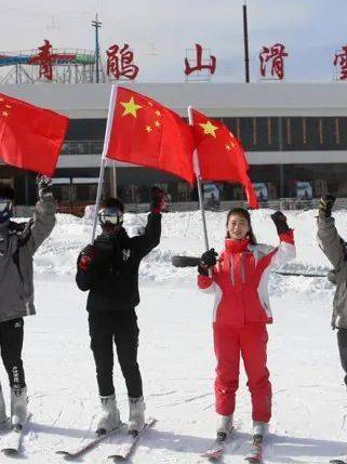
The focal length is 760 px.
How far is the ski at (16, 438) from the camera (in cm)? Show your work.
Edge pixels: (28, 414), (10, 456)
Real span ≈ 31.3 cm
Apparent span = √((28 - 10)² + (456 - 414)²) = 46 px
Depth = focal length × real span / apparent span = 760 × 31.3 / 46 = 517.1 cm
